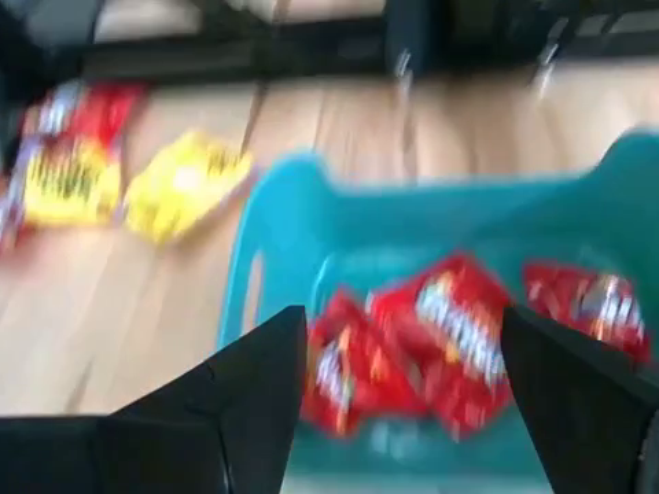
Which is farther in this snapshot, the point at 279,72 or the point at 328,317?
the point at 279,72

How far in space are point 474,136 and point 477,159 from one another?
2.3cm

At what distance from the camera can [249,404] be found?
6.9 centimetres

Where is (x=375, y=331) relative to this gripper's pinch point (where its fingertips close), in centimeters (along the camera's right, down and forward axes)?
(0.3, 2.4, 11.5)

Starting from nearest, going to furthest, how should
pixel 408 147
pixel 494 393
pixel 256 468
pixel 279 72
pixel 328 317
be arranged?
1. pixel 256 468
2. pixel 494 393
3. pixel 328 317
4. pixel 408 147
5. pixel 279 72

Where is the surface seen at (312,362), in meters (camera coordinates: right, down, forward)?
(-0.007, 0.054, 0.208)

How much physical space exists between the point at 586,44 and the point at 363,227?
0.244 m

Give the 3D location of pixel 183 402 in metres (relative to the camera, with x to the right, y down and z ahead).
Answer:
(-0.020, 0.021, 0.063)

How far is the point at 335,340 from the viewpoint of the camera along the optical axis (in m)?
0.217

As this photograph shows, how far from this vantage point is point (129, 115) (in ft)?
1.252

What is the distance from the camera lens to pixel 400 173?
30.3cm

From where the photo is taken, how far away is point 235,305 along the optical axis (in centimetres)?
18.3

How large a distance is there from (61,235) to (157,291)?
3.76 inches

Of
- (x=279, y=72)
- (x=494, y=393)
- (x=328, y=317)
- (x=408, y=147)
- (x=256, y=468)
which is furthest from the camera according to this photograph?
(x=279, y=72)

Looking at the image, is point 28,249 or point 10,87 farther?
point 10,87

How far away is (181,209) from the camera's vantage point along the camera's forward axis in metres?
0.302

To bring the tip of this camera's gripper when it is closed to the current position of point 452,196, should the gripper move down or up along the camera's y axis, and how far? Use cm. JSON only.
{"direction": "up", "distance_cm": 4.5}

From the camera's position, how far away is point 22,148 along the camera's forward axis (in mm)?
339

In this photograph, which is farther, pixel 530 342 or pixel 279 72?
pixel 279 72

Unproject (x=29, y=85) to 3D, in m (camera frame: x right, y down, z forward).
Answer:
(-0.250, -0.135, 0.394)

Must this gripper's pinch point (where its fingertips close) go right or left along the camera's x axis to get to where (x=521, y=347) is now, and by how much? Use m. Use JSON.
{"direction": "right", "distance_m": 0.020}

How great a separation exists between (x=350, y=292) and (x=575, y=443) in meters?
0.181

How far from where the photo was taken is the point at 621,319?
0.606ft

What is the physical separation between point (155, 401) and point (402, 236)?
204mm

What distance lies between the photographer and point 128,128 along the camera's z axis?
1.234ft

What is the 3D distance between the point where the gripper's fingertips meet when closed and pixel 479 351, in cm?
12.0

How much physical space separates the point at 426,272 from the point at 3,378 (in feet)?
0.814
